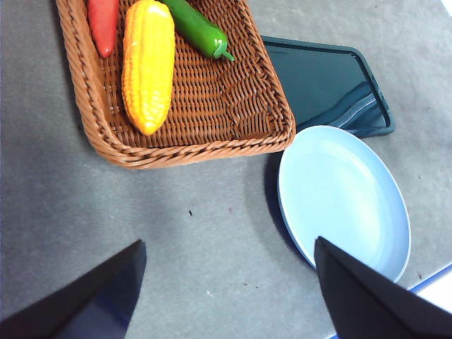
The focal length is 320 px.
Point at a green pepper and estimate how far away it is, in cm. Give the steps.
Pixel: (198, 29)
Endpoints: (188, 41), (206, 18)
Size in pixels = sqrt((206 - 188)^2 + (41 - 18)^2) = 29 px
Actual size: about 3.1 cm
Depth = focal length * actual size / size in pixels = 320 * 3.1 / 29 = 34.2 cm
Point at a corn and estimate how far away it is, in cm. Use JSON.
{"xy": [149, 63], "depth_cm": 27.9}
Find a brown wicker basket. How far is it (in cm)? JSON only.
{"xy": [191, 151], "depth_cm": 25.7}
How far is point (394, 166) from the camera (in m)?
0.493
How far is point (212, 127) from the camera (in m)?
0.344
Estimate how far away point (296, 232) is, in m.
0.345
